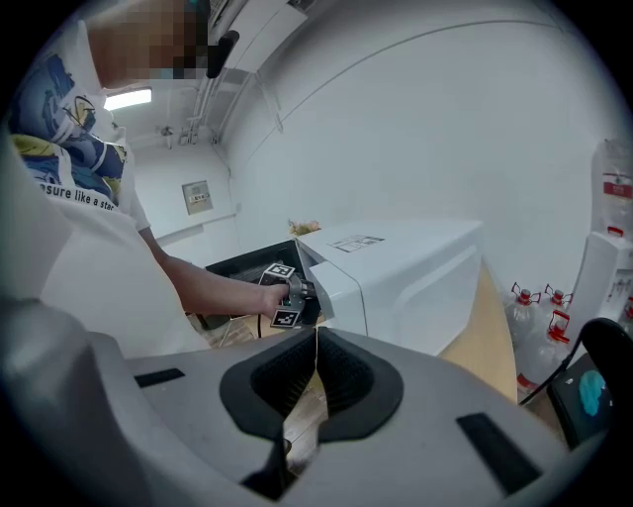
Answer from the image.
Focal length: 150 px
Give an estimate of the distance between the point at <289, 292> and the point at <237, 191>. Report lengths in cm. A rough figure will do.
263 centimetres.
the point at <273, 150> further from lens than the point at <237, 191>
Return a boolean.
False
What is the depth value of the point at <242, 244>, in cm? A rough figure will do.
271 centimetres.
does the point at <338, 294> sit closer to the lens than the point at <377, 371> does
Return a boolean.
False
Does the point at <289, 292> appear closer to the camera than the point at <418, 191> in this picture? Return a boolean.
True
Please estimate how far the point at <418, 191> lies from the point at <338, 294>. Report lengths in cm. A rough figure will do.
91 centimetres.
